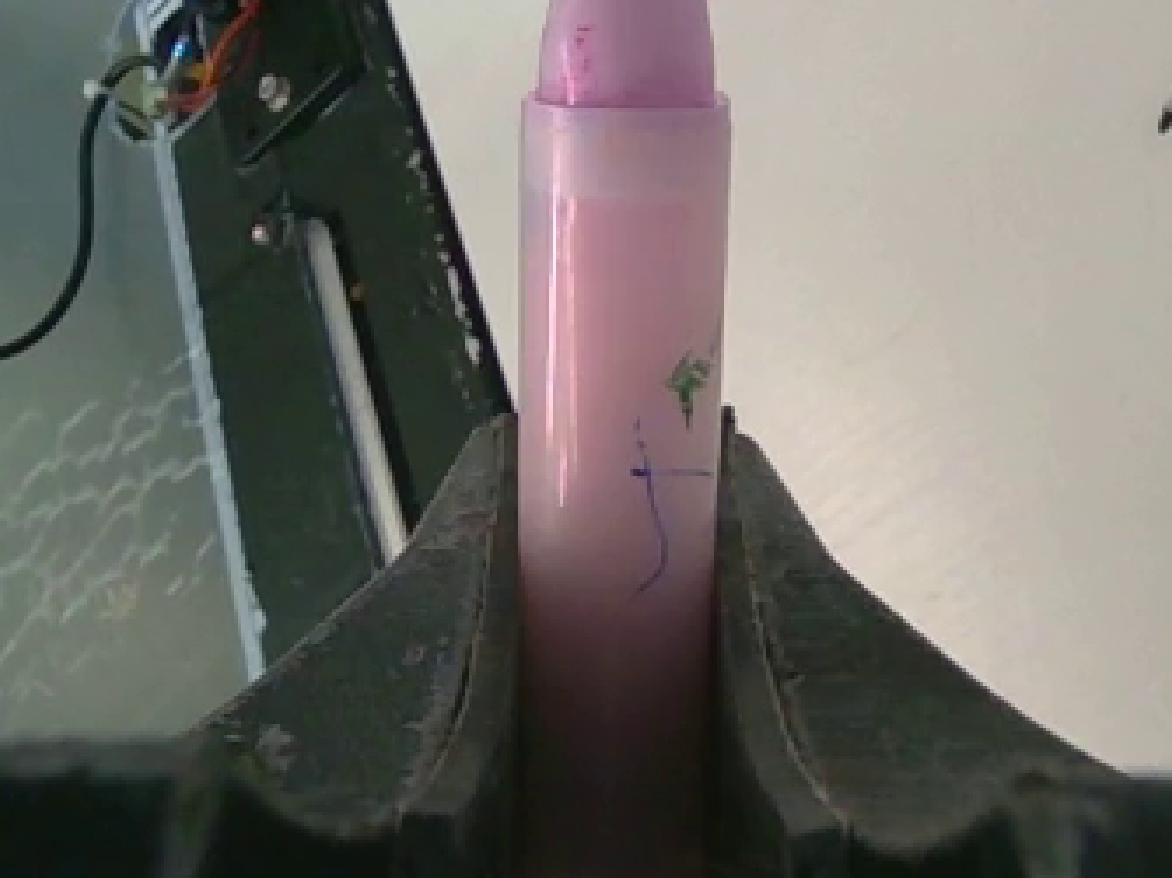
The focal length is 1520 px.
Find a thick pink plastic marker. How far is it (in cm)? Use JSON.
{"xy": [620, 113], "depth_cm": 9.9}
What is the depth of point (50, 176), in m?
0.690
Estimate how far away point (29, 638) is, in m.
0.595
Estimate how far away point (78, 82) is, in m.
0.701
